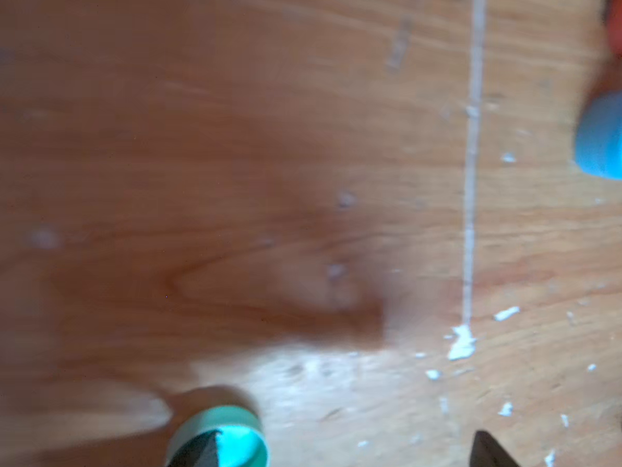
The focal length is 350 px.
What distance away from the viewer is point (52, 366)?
8.0cm

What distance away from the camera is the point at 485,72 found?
9.6 cm

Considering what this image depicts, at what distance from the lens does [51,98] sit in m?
0.070

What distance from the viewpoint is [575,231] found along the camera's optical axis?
12.3 cm

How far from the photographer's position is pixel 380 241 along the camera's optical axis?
9.8 cm

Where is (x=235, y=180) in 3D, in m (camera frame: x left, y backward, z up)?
(0.017, -0.083, 0.011)

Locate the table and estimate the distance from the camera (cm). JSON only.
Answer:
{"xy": [103, 164], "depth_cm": 7.4}

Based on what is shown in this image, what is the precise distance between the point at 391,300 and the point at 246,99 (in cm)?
6.5

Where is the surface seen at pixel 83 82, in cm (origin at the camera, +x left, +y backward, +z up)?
(4.2, -7.0, 2.6)

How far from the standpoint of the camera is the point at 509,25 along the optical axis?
95mm

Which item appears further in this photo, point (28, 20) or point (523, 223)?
point (523, 223)

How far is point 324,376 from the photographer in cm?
10.3

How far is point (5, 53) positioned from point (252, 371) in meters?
0.079

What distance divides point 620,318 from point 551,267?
0.061m

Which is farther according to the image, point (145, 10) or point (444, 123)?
point (444, 123)

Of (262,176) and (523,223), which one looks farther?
(523,223)

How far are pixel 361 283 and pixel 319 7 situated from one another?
0.211 ft

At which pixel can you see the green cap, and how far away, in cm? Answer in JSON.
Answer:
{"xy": [244, 463], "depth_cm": 10.0}

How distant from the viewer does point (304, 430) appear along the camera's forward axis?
10.5cm
